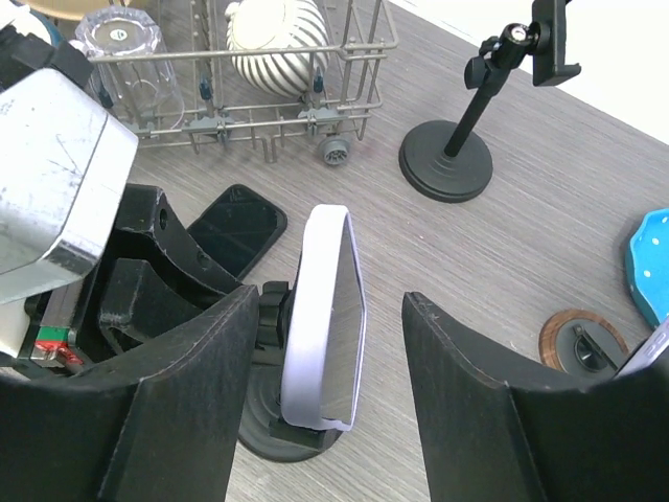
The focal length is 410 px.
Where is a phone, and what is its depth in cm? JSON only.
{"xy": [243, 224], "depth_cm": 41.4}
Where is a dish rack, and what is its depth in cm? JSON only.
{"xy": [330, 114], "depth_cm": 39.0}
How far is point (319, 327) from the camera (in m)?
0.119
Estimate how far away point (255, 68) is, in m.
0.383
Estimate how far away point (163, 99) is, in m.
0.393
